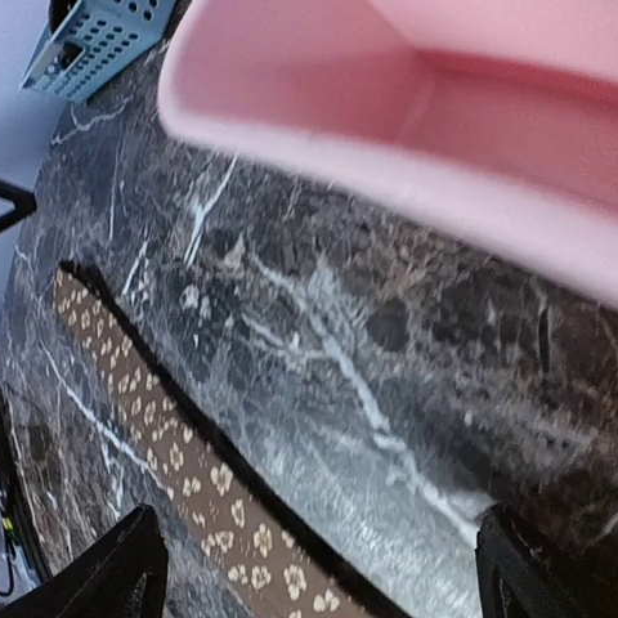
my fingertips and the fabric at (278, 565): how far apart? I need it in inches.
~2.5 inches.
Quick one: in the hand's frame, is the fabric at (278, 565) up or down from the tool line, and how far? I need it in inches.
Down by 2.2 inches.
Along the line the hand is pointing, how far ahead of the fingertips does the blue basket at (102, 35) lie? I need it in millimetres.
~299 millimetres.
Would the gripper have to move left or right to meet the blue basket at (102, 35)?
Left.
